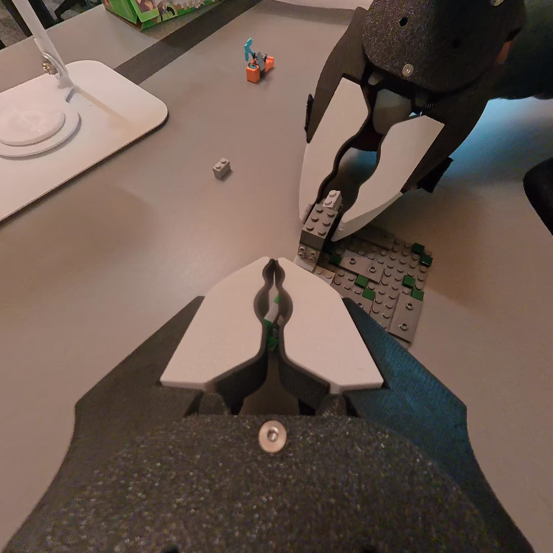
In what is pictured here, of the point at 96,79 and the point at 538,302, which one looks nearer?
the point at 538,302

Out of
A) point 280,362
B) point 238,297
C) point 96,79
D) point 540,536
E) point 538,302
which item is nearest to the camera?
point 280,362

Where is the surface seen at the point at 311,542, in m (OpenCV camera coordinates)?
(0.006, 0.042, 0.037)

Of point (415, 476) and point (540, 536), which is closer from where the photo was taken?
point (415, 476)

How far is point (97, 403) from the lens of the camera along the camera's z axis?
0.188ft

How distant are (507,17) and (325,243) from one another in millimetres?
143

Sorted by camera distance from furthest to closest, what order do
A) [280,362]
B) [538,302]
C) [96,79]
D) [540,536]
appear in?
1. [96,79]
2. [538,302]
3. [540,536]
4. [280,362]

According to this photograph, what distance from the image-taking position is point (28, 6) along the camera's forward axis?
0.21 meters

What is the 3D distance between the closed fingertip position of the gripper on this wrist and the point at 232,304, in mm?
59

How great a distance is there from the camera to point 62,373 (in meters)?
0.15

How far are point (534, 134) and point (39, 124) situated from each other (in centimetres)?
51.3

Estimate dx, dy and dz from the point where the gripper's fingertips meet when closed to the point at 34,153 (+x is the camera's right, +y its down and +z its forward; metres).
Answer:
(-0.224, -0.105, 0.072)

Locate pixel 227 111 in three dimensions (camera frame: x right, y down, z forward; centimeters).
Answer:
(-5.4, -18.4, 25.9)

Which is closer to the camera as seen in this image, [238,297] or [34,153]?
[238,297]

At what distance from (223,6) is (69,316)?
491mm

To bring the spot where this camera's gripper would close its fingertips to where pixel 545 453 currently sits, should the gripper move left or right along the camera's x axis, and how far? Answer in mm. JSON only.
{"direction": "right", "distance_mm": 162}

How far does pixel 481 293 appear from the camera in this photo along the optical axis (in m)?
0.18

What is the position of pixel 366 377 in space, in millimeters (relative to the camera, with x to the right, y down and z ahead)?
(25, 29, 65)

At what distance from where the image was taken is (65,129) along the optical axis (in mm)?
228

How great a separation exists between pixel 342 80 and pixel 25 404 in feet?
0.92

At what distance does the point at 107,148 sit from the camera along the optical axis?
0.23m

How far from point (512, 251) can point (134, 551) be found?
0.907ft

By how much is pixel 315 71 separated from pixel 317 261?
273 millimetres

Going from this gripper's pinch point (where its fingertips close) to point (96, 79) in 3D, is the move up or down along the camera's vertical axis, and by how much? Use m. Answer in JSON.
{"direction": "up", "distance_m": 0.220}

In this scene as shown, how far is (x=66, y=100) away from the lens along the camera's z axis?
254 millimetres

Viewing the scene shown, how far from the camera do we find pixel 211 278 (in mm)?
179

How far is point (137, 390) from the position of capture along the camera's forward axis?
6.1 cm
